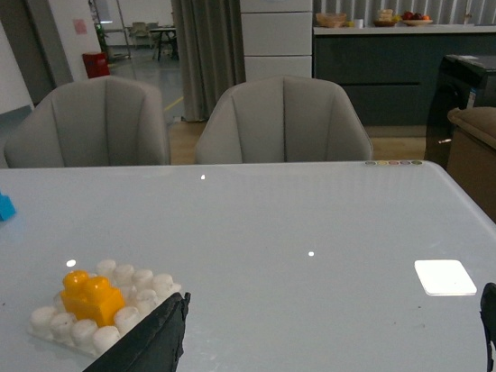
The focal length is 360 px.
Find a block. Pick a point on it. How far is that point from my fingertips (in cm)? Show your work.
Where the fingertips would meet: pixel (317, 295), depth ~ 10.0 cm
Block: pixel (89, 296), depth ~ 39.5 cm
Forward = object depth - fingertip depth = 39.5 - 10.0 = 29.5 cm
Right of the fingertips ~ -22.9 cm
Down from the fingertips ~ 6.8 cm
Straight-line distance = sqrt(forward**2 + right**2 + down**2) = sqrt(29.5**2 + (-22.9)**2 + 6.8**2) = 38.0 cm
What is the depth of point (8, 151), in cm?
104.5
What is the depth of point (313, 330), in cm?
42.9
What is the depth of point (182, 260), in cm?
55.3
